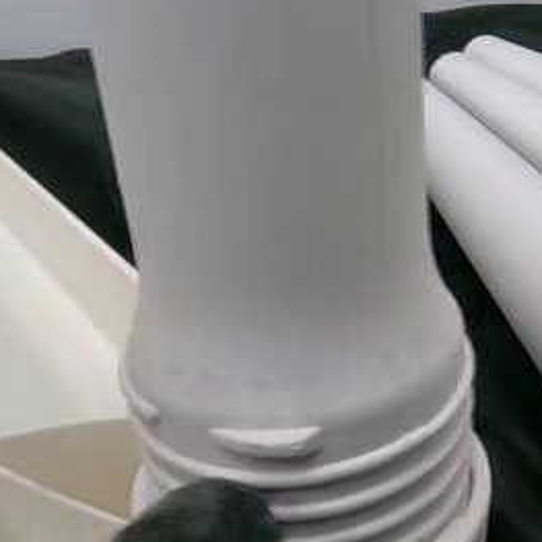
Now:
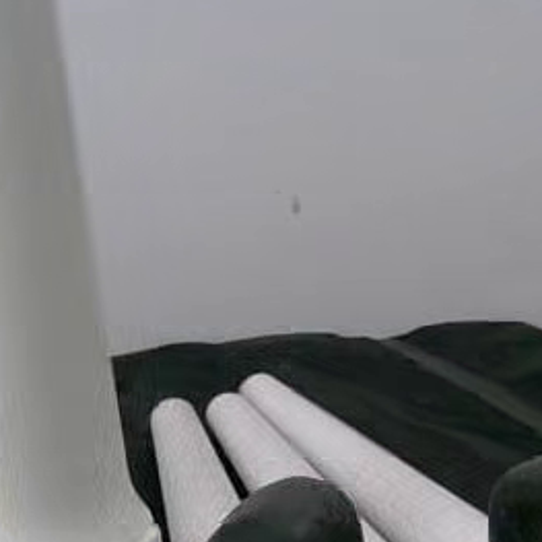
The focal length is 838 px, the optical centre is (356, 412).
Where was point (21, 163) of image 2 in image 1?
out of view
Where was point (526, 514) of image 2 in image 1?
on the gripper
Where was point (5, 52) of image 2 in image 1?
out of view
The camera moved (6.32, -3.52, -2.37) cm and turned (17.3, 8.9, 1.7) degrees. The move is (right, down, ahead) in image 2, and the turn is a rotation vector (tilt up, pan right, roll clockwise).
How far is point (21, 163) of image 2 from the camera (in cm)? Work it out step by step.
In image 1: out of view, so can't triangulate
Estimated depth ~ 20.6 cm
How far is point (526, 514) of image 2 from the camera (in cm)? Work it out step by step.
In image 1: it moves with the camera, so can't triangulate
Estimated depth ~ 9.3 cm
